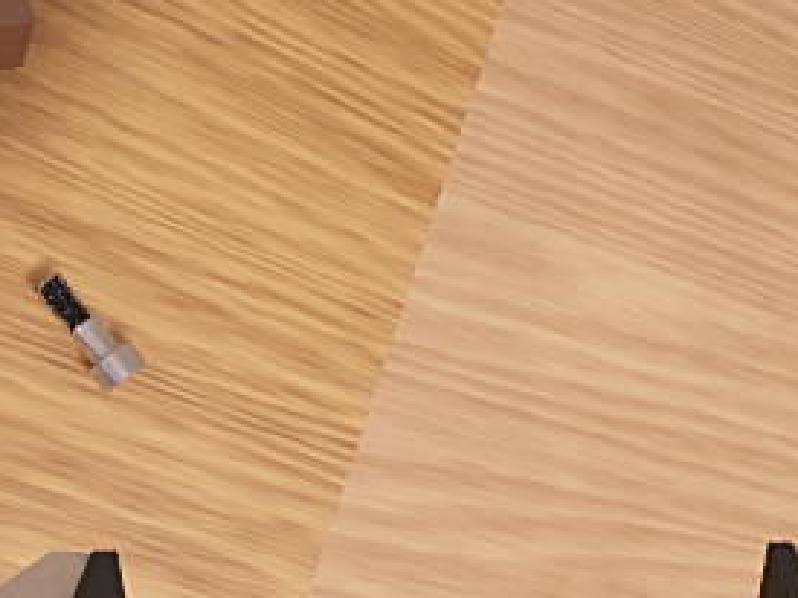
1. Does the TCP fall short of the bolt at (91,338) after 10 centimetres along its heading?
Yes.
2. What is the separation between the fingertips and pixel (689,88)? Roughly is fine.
roughly 12 inches
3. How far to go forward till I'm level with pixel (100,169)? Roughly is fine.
It's 8 inches.
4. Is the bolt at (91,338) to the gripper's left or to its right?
Hmm, left.
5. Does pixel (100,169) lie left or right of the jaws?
Left!
